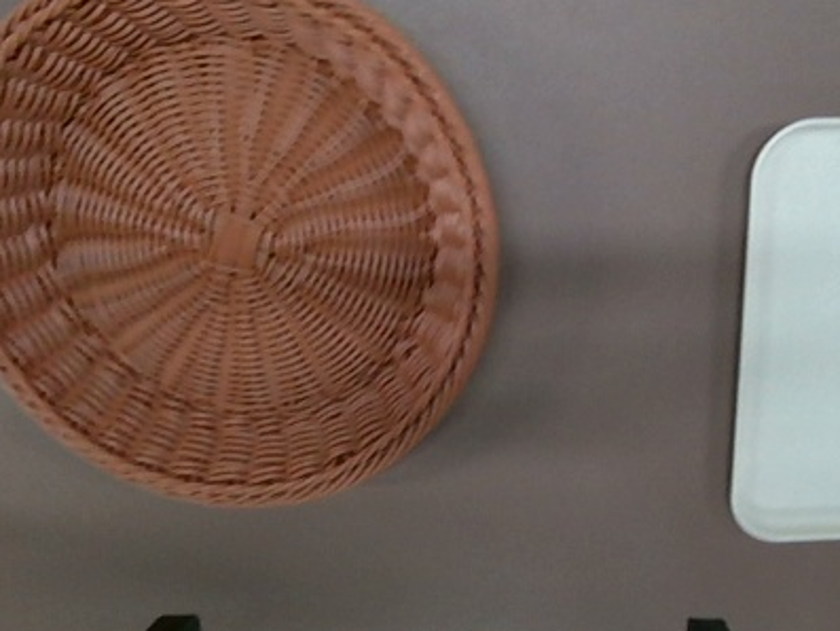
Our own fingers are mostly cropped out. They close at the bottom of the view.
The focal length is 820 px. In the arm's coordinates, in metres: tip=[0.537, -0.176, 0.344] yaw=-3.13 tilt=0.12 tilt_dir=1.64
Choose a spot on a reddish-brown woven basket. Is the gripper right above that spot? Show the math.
Reddish-brown woven basket: at (216, 219)
Spot straight below the gripper: (481, 315)
Error right in the picture ≈ -0.149 m
Error up in the picture ≈ 0.047 m
Picture right, in the arm's axes = (cos(yaw), sin(yaw)) = (cos(-3.13), sin(-3.13)) = (-1.000, -0.012)
Picture up, in the arm's axes = (-sin(yaw), cos(yaw)) = (0.012, -1.000)
Move = error right · picture right + error up · picture up = -0.149 · (-1.000, -0.012) + 0.047 · (0.012, -1.000) = (0.150, -0.045) m
Target = tip + move = (0.537, -0.176) + (0.150, -0.045) = (0.687, -0.221) m
Length of the move = √(0.150² + (-0.045)²) = 0.157 m
Lined up (within 0.02 m)? 0.157 ≥ 0.02, so no
